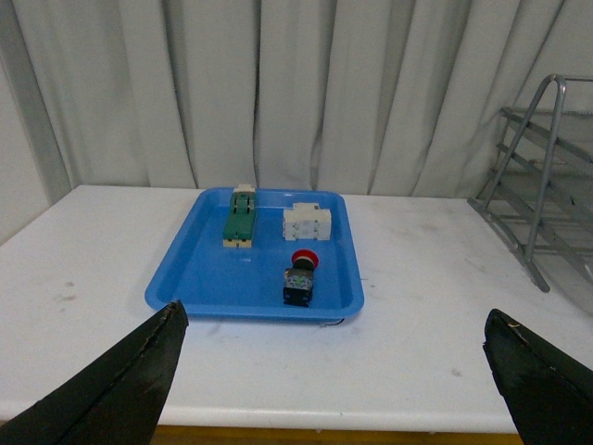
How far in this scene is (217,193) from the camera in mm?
695

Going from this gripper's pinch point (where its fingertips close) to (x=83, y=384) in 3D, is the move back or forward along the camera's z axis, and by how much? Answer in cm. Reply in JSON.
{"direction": "back", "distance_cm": 3.4}

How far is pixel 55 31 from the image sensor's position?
0.59m

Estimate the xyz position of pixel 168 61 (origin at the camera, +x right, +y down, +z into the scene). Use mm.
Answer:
(-212, -275, 607)

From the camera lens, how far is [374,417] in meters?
0.35

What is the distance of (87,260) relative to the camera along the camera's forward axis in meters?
0.55

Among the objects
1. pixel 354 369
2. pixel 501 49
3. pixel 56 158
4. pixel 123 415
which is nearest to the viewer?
pixel 123 415

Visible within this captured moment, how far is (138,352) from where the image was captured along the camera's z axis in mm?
77

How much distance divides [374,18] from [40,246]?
0.63 m

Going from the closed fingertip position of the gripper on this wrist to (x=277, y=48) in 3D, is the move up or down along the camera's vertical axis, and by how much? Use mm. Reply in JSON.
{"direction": "up", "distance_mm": 309}

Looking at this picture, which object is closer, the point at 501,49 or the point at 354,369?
the point at 354,369

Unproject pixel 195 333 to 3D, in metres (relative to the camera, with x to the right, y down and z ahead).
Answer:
(-0.117, 0.123, 0.432)

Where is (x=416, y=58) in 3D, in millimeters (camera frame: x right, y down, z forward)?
(195, -274, 596)

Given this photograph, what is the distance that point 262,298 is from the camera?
0.48 metres

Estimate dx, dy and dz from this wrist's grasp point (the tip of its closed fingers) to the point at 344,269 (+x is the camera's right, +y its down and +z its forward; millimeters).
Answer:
(58, 36, 414)

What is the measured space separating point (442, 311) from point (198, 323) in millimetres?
309

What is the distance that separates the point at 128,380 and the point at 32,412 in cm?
1.5

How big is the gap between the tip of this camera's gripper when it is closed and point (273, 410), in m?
0.30

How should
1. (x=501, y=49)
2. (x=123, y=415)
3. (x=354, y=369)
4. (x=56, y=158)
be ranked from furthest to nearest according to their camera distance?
(x=56, y=158), (x=501, y=49), (x=354, y=369), (x=123, y=415)

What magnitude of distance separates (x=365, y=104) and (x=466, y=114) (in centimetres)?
17.7

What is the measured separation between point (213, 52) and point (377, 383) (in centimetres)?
53.8

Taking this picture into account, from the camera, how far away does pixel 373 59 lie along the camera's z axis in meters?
0.59

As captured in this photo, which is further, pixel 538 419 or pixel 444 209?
pixel 444 209

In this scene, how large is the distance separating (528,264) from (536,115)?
259 millimetres

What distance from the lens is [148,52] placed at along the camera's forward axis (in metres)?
0.60

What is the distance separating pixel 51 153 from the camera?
68.7 cm

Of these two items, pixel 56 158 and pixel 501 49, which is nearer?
pixel 501 49
